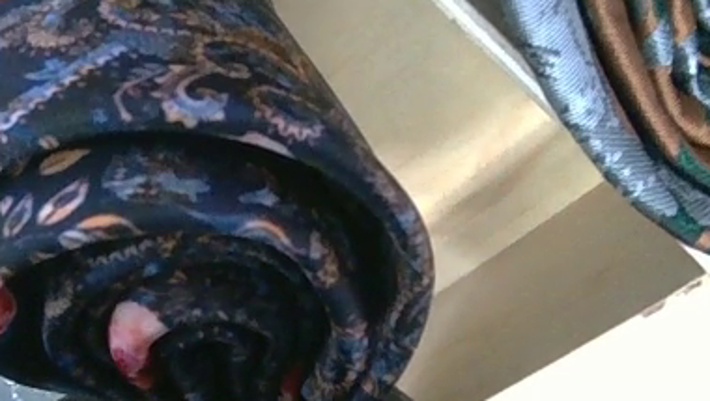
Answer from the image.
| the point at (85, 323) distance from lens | 8.5 centimetres |
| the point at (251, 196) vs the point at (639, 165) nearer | The point at (251, 196) |
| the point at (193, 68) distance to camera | 7.7 centimetres |
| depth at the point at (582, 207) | 17.4 centimetres |
